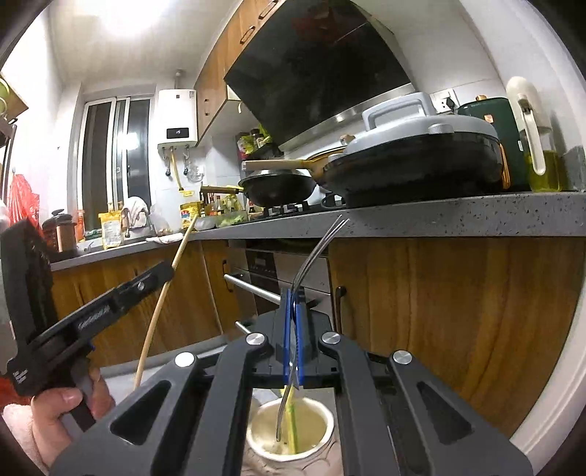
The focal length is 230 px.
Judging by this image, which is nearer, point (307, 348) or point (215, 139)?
point (307, 348)

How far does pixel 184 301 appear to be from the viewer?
1242 mm

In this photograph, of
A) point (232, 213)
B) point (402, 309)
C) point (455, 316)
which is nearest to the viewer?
point (455, 316)

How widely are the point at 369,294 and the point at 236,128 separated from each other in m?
1.621

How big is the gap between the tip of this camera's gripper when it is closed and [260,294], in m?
0.496

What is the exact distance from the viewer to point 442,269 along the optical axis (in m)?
0.248

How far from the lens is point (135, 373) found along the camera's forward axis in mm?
1007

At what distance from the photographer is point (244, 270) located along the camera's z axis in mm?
804

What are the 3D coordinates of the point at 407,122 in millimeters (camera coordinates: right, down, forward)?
(149, -150, 230)

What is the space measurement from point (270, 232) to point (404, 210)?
0.337 meters

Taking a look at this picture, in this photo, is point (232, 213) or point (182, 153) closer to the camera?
point (232, 213)

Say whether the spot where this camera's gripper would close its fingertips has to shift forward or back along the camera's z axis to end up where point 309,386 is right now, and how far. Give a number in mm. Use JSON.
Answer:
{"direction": "back", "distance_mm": 62}

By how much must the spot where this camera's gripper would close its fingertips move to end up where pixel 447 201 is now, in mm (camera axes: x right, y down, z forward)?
(176, -80, 78)

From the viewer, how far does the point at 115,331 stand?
3.162 ft

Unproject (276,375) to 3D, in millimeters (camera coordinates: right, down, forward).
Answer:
(-5, 47, 68)

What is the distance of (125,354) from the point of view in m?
0.982

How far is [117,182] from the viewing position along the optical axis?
150.0 centimetres

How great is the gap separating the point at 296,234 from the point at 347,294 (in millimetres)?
155

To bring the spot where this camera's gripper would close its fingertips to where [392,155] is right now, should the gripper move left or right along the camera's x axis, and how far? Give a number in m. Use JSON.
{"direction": "right", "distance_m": 0.115}

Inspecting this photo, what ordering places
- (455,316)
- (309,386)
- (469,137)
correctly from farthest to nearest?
(455,316) > (469,137) > (309,386)

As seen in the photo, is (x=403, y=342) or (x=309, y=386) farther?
(x=403, y=342)

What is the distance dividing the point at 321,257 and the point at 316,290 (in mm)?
82

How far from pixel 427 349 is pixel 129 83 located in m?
2.643

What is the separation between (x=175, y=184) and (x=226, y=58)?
109.2 cm

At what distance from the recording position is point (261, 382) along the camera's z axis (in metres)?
0.069

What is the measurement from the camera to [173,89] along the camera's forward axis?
57.41 inches

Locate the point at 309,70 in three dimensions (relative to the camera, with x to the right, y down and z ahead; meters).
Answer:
(0.085, -0.752, 0.792)
